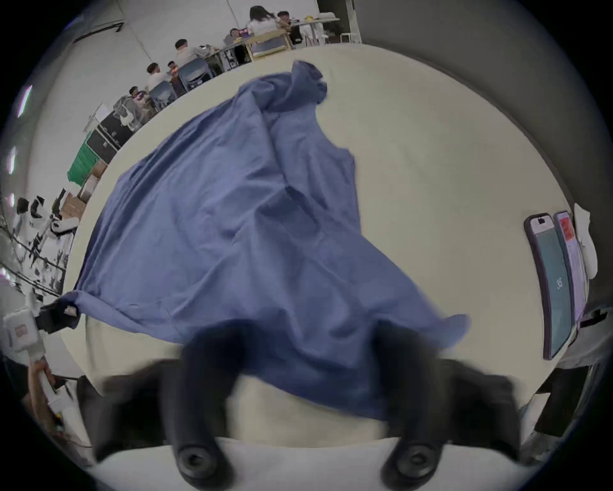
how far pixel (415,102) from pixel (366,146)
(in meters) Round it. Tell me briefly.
Going straight from pixel (415,102) to pixel (366,146) covers 0.17 m.
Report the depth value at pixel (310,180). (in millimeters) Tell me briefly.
Looking through the camera, pixel (310,180) is about 161 mm away.
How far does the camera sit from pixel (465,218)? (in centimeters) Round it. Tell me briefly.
The distance between the lens and pixel (465,218) is 11 cm.
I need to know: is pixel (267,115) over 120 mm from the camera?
yep
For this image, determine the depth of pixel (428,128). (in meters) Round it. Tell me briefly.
Pixel (428,128) is at a depth of 0.16 m.
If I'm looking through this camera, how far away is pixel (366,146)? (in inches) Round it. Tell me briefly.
From the lens, pixel (366,146) is about 7 in away.
